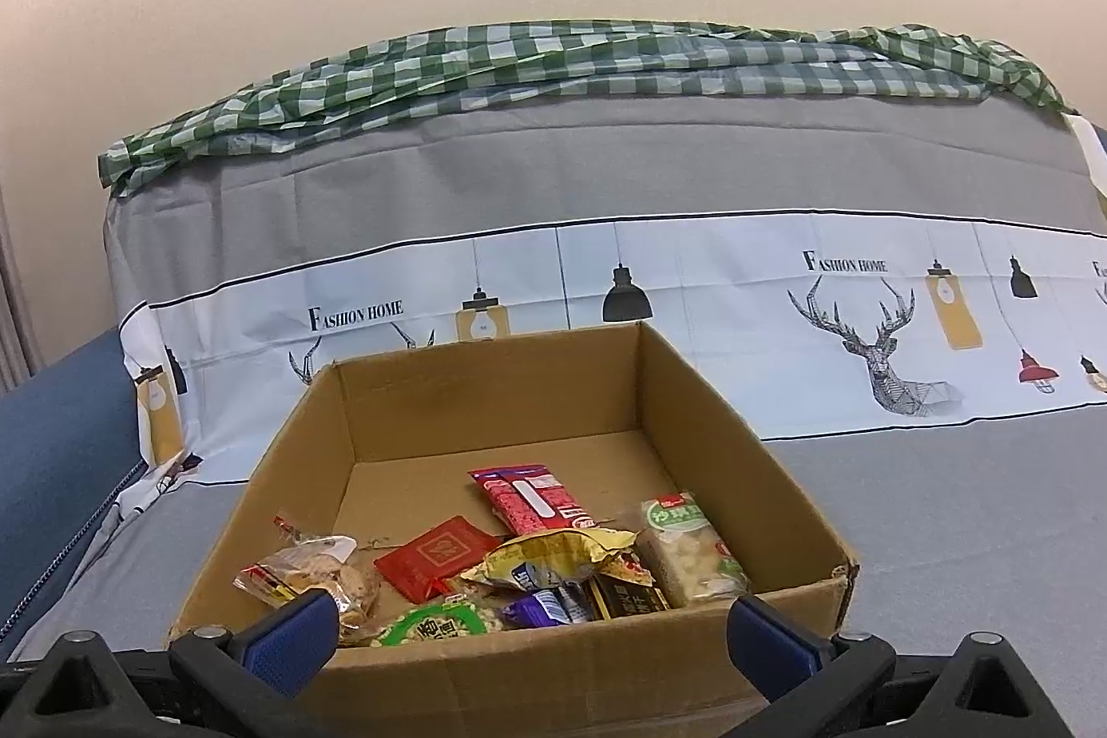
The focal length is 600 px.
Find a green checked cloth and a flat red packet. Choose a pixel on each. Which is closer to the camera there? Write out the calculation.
Green checked cloth: pixel (539, 65), depth ≈ 62.1 cm
Flat red packet: pixel (434, 555), depth ≈ 40.0 cm
Compare the depths: 40.0 < 62.1
Closer to the camera: flat red packet
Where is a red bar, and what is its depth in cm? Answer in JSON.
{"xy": [530, 501], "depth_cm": 42.6}
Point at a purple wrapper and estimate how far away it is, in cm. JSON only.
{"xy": [543, 609], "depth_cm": 32.2}
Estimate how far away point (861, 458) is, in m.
0.518
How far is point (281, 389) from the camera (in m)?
0.691
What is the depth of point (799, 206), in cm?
65.7
